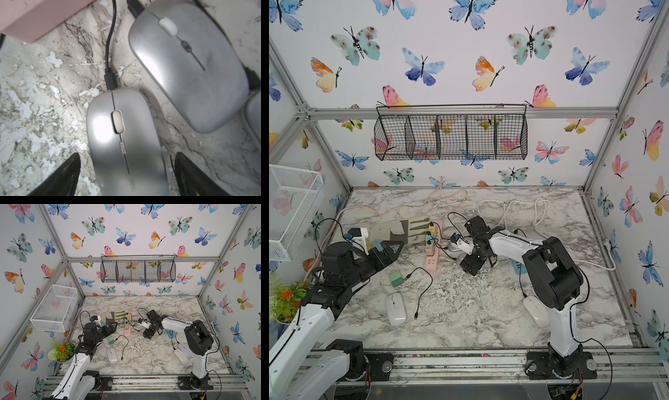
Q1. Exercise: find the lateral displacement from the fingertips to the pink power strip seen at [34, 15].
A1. 6.8 centimeters to the left.

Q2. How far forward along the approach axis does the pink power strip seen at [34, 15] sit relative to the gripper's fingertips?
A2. Approximately 3.6 centimeters.

